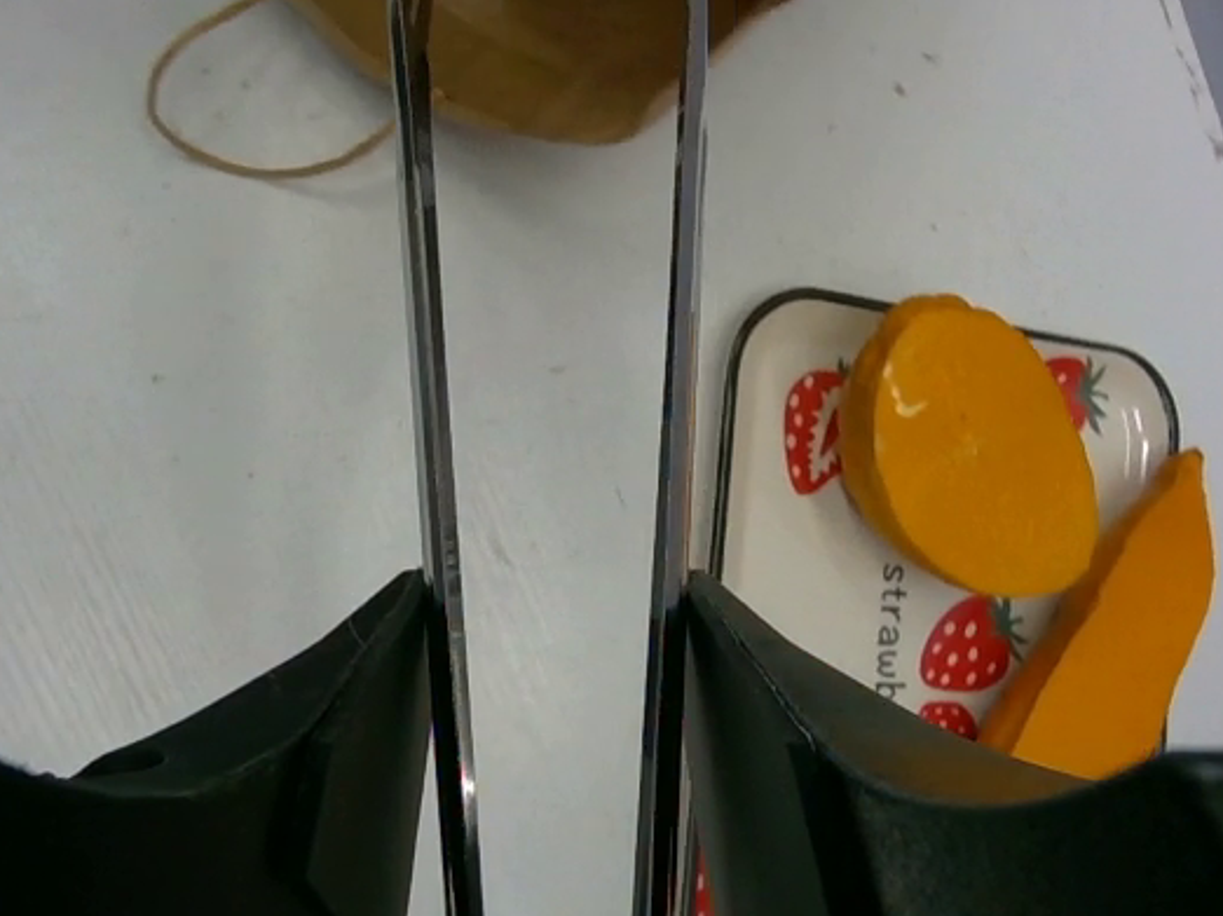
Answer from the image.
From the camera's view, to reach the orange fake bread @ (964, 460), which way must the bag @ (558, 10) travel horizontally? Right.
Which way across the photo must the strawberry-print tray @ (933, 647) be dragged so that it reaches the bag @ (558, 10)? Answer right or left. Left.
which way does the orange fake bread move in the image to get to the strawberry-print tray @ (933, 647), up or down? Down.
